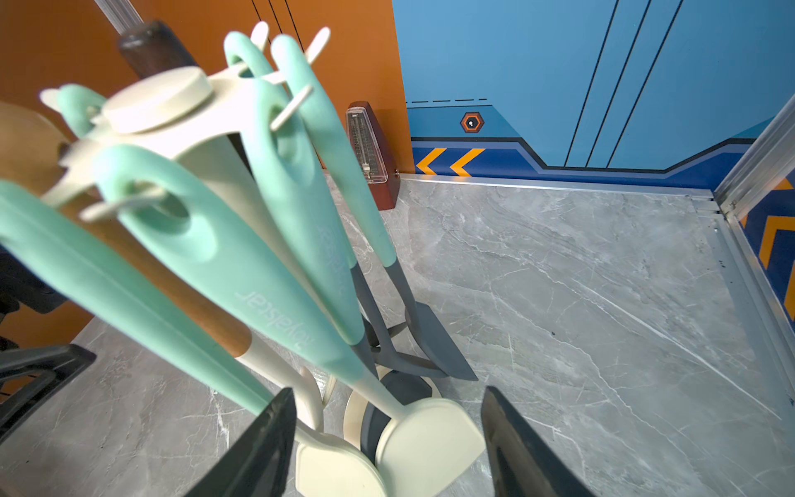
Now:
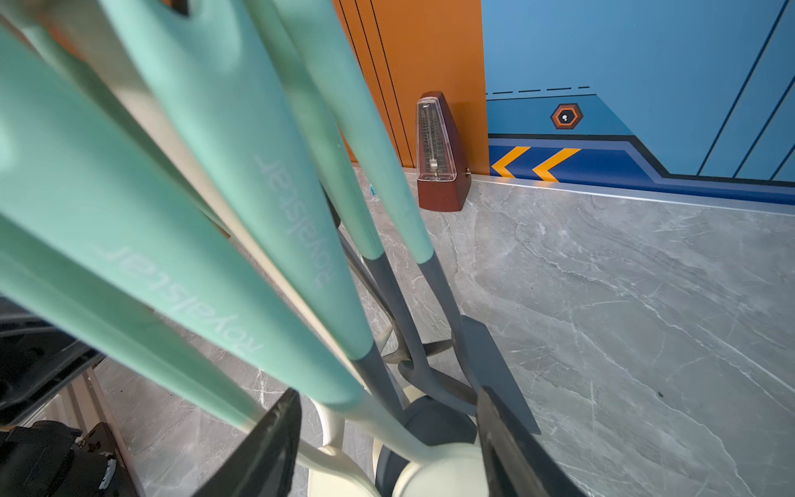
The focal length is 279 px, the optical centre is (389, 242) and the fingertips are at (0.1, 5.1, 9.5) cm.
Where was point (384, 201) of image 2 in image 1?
[363, 228]
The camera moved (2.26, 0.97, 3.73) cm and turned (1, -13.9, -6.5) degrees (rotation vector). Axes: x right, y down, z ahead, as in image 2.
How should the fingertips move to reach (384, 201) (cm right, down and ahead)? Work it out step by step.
Match in image 1: (363, 228)
Lens distortion: small
Corrected for the turn = (363, 228) rotated by (-1, 13.9, 6.5) degrees = (432, 234)
Shift in x = 432 - 384 = 48 px
Pixels from centre = 432 - 389 = 43 px
Depth = (focal length × move right - pixels from centre × move ahead) / shift = (279 × 2.26 - 43 × 3.73) / 48 = (630.54 - 160.39) / 48 = 470.15 / 48 = 9.8 cm
Right of the camera = (x - centre x) × depth / focal length = (384 - 389) × 9.8 / 279 = -0.2 cm
Down from the camera = (y - centre y) × depth / focal length = (201 - 242) × 9.8 / 279 = -1.4 cm
Offset = (right, down, depth) - fingertips = (-0.2, -1.4, 9.8) - (0.1, 5.1, 9.5) = (-0.3, -6.5, 0.3) cm
Between the fingers? no
